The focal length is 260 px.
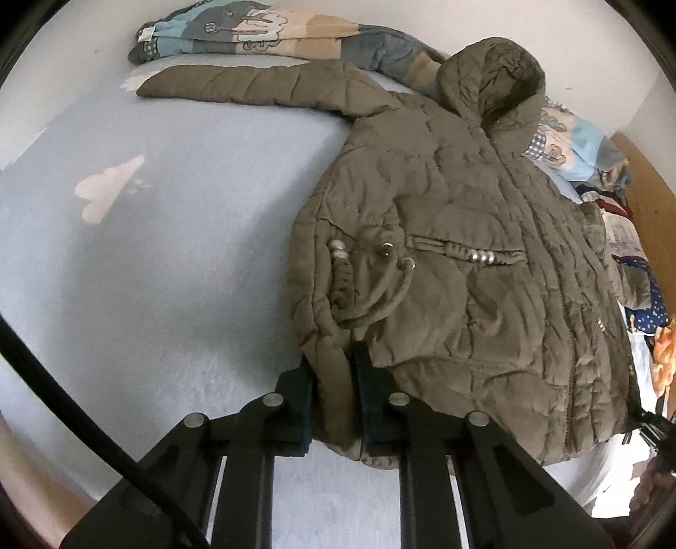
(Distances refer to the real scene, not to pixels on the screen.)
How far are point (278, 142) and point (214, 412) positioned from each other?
258 millimetres

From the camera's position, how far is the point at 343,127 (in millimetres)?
295

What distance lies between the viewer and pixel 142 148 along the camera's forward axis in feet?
0.69

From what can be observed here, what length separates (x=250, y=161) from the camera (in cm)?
22.5

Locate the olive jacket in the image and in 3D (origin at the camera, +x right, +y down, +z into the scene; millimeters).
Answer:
[444, 236], at (81, -35, 181)

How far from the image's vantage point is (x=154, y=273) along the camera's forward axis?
152 millimetres

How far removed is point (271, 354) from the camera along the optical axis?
147 mm

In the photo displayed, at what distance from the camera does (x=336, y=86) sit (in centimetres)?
26.4

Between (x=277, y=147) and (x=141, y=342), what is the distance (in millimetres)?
224

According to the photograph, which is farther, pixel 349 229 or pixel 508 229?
pixel 508 229

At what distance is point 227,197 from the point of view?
7.75 inches

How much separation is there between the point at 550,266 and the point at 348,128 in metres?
0.29

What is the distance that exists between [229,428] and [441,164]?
11.14 inches

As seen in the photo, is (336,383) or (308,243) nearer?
(336,383)

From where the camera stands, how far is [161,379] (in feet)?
0.40

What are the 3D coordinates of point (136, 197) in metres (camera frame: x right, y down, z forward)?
(-0.183, -0.078, 0.177)

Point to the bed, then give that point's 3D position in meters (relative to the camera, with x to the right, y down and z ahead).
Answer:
[168, 253], at (-0.123, -0.022, 0.162)

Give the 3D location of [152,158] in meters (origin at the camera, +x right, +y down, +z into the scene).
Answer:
(-0.197, -0.133, 0.204)

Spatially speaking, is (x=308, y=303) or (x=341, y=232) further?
(x=341, y=232)
